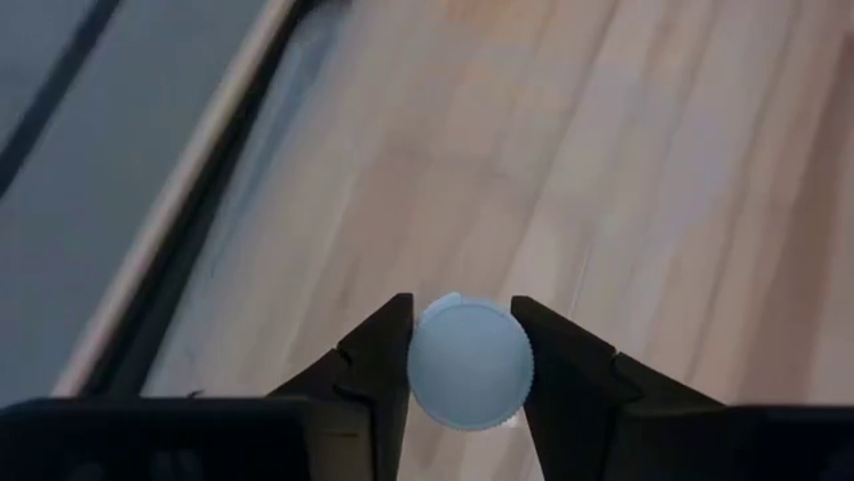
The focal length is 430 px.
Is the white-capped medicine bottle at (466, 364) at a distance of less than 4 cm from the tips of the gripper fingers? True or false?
True
